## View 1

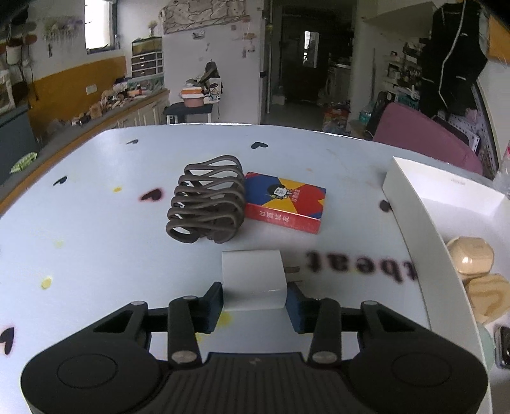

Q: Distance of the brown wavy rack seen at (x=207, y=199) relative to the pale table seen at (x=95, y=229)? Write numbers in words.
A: Fourteen centimetres
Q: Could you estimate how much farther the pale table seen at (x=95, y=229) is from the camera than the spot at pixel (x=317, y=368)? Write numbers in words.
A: Fifteen centimetres
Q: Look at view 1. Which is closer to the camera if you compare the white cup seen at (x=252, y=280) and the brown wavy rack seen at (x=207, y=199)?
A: The white cup
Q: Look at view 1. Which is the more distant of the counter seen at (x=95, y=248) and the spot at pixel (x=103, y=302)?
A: The counter seen at (x=95, y=248)
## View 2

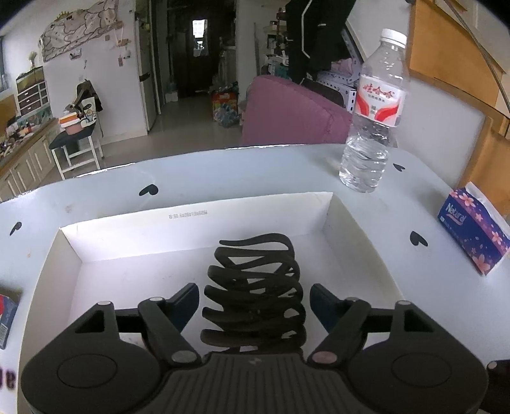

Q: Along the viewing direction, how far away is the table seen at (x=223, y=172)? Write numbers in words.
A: Thirty-one centimetres
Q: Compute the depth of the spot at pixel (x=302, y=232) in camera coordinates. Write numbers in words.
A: Twenty-three centimetres
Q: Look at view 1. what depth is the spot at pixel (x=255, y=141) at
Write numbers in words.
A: Thirty-eight centimetres
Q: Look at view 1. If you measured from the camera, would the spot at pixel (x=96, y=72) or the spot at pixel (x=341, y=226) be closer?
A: The spot at pixel (x=341, y=226)
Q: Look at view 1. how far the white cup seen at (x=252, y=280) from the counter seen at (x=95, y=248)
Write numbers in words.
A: Sixteen centimetres
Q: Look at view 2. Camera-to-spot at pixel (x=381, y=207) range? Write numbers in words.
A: Twenty-eight centimetres
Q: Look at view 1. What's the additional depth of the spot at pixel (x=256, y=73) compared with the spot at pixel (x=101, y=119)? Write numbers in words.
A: Sixty-eight centimetres
